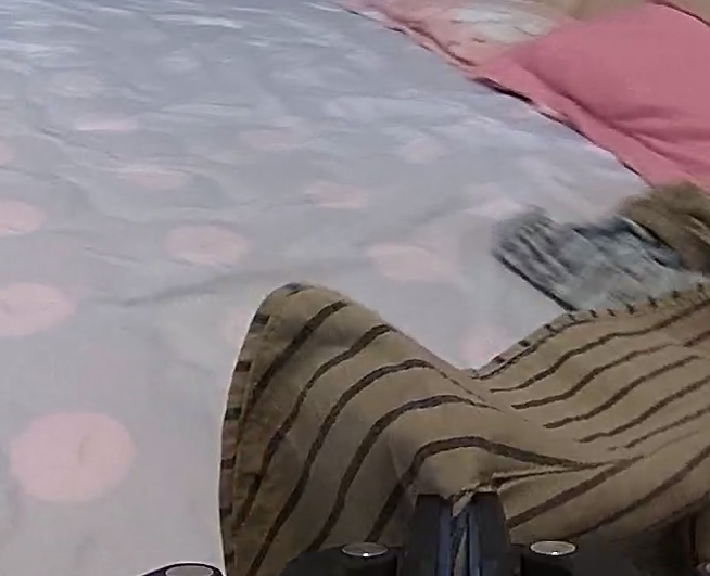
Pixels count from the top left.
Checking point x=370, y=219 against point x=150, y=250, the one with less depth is point x=150, y=250.
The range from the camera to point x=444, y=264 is 72 centimetres.
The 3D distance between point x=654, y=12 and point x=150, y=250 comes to 101 centimetres.
